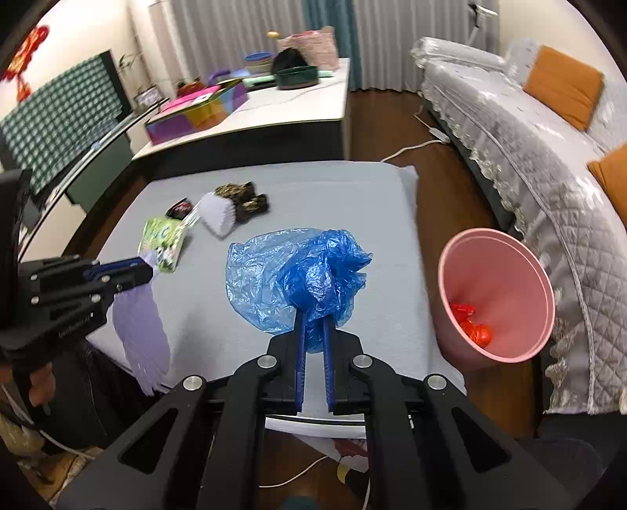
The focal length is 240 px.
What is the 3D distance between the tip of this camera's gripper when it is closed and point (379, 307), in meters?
0.171

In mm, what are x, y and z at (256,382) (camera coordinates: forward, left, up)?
(67, 18, -39)

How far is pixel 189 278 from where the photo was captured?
343 millimetres

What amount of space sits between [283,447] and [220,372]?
33.3 cm

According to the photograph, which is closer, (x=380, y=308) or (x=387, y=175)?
(x=380, y=308)

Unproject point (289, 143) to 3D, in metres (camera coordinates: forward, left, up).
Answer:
(0.455, 0.049, 0.233)

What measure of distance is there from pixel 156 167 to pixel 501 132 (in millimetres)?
1043

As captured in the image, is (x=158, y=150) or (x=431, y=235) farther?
(x=431, y=235)

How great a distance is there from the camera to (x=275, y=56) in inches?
28.05

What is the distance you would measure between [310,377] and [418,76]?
2365 mm

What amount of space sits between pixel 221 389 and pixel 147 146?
2.488ft

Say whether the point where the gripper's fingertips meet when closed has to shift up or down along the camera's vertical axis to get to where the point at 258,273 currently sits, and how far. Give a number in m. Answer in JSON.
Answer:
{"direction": "up", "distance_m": 0.027}

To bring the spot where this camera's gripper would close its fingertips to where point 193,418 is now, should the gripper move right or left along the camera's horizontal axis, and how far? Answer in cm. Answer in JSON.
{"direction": "left", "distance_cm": 3.4}

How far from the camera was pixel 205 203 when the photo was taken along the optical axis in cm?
39.0

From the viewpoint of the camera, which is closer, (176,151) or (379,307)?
(379,307)

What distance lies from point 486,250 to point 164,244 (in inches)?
23.47

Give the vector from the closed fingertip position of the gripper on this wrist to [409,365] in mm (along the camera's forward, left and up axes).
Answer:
(103, -104, -82)

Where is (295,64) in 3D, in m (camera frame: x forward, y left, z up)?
(0.625, 0.062, 0.654)

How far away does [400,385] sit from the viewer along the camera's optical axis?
6.4 cm

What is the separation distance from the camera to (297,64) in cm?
62.6

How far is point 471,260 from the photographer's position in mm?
406

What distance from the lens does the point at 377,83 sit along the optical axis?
170.3 cm

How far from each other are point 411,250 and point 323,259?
0.798 ft

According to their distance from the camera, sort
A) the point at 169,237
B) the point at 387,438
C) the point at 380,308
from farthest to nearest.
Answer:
1. the point at 169,237
2. the point at 380,308
3. the point at 387,438

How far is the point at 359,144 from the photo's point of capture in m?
1.118

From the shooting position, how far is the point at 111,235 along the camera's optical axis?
0.459 metres

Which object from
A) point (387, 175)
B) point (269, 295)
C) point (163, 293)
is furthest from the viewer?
point (387, 175)
